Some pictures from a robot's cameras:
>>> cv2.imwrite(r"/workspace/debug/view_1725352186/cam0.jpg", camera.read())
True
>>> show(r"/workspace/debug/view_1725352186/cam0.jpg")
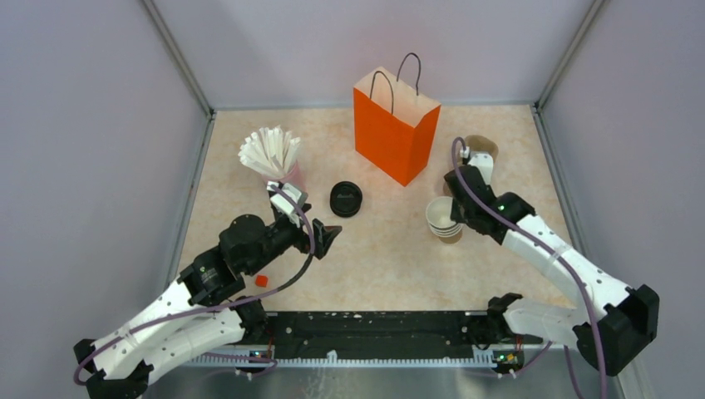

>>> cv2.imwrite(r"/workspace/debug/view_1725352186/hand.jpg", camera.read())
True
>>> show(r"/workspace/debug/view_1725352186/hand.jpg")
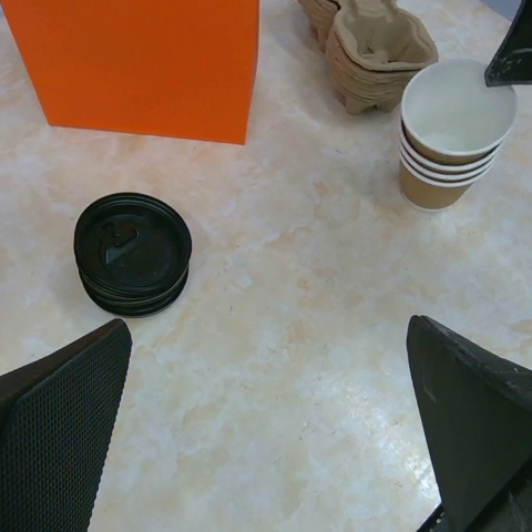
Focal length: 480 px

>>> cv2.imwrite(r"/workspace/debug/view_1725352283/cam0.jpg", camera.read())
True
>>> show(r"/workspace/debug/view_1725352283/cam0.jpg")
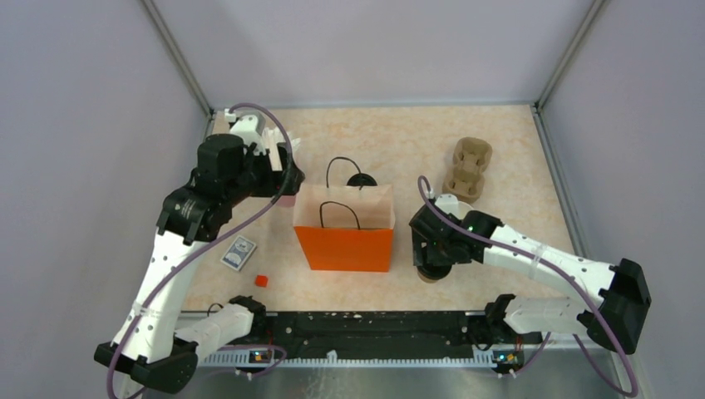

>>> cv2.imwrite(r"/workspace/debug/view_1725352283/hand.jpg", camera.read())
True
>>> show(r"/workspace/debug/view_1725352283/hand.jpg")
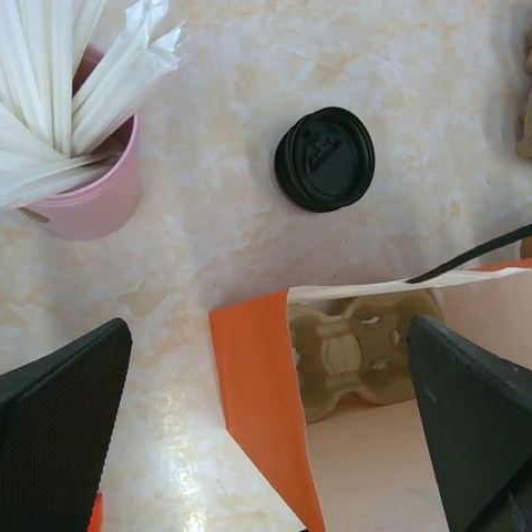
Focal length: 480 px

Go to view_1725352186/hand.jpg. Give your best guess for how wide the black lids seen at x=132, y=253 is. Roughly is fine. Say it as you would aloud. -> Nine centimetres
